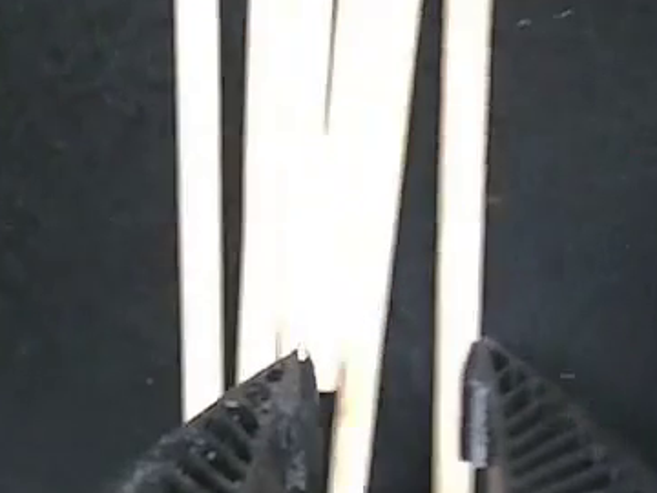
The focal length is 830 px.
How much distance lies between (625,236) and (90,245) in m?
0.09

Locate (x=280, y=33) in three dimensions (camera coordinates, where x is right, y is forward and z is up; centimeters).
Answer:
(-0.7, 12.8, 3.2)

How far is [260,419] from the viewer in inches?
4.36

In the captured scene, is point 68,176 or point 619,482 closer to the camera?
point 619,482

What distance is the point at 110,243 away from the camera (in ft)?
0.44

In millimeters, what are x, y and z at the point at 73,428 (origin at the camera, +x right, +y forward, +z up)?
(-41, 138, -30)

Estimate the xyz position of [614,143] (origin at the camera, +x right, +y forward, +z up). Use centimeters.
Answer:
(4.6, 13.2, 1.7)

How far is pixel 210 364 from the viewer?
0.446 feet

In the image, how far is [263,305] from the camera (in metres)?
0.13

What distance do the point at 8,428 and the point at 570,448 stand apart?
9.0 centimetres

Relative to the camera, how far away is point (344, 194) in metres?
0.13

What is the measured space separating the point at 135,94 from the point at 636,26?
0.08 metres

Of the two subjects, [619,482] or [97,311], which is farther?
[97,311]

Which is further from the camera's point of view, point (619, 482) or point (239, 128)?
point (239, 128)

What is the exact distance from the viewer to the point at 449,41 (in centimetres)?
12.9

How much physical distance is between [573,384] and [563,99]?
4.8cm

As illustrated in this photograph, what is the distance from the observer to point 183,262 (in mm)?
133

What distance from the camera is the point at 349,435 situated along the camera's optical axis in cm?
13.8

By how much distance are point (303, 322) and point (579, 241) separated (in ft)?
0.15

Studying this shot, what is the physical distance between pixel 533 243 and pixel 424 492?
0.153ft

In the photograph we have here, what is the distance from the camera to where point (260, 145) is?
0.428 feet
